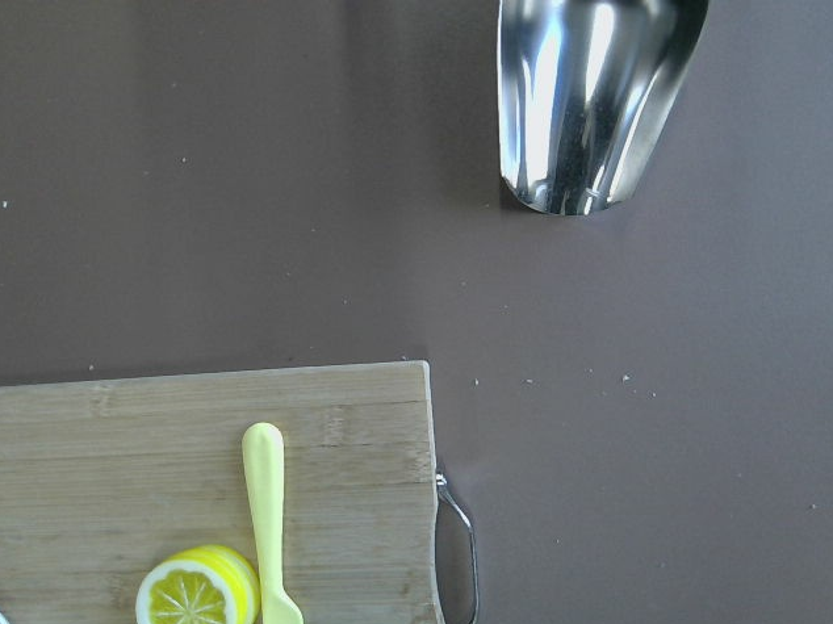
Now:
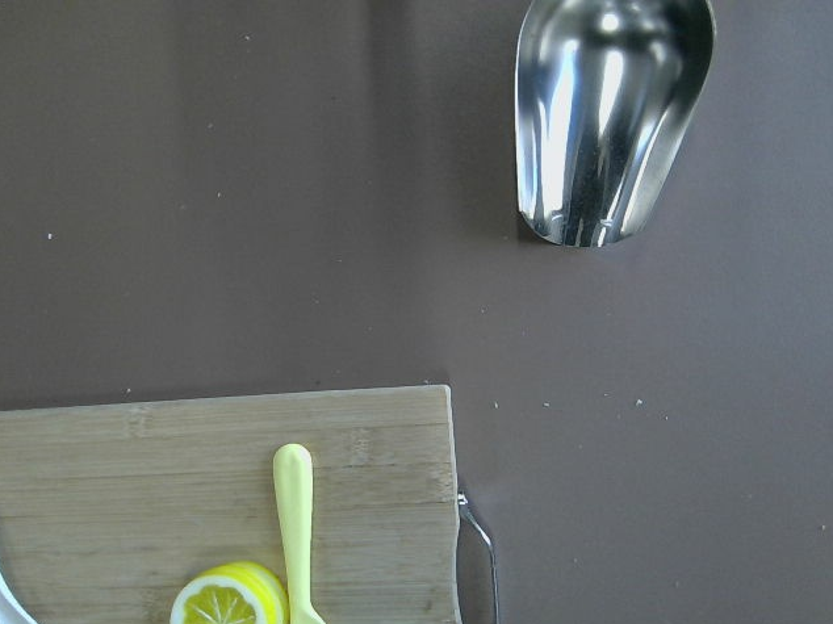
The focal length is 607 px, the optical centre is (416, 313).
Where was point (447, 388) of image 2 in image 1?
[425, 364]
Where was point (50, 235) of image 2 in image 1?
[5, 204]
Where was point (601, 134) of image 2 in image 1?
[589, 96]
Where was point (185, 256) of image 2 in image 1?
[149, 225]
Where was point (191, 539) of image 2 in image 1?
[158, 522]
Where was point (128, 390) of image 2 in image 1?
[90, 367]
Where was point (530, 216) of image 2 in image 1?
[513, 182]
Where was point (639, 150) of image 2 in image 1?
[628, 112]
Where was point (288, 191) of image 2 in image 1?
[257, 155]
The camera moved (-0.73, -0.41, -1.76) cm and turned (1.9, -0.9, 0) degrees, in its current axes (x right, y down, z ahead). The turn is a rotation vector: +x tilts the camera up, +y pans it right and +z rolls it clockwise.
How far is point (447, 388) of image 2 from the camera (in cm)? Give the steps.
Same point in image 1: (425, 364)
Lens distortion: small
Without the rotation = (425, 364) rotated by (-1.9, 0.9, 0) degrees = (435, 384)
Disparity in x = 435 - 447 = -12 px
Pixels from centre = 435 - 416 = 19 px
Depth = (focal length * move right - pixels from centre * move ahead) / disparity = (607 * (-0.73) - 19 * (-1.76)) / (-12) = (-443.11 - (-33.44)) / (-12) = -409.67 / (-12) = 34.1 cm
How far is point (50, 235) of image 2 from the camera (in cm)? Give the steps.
Same point in image 1: (5, 204)
Lens distortion: small
Without the rotation = (5, 204) rotated by (-1.9, 0.9, 0) degrees = (21, 226)
Disparity in x = 21 - 50 = -29 px
Pixels from centre = 21 - 416 = -395 px
Depth = (focal length * move right - pixels from centre * move ahead) / disparity = (607 * (-0.73) - (-395) * (-1.76)) / (-29) = (-443.11 - 695.2) / (-29) = -1138.31 / (-29) = 39.3 cm
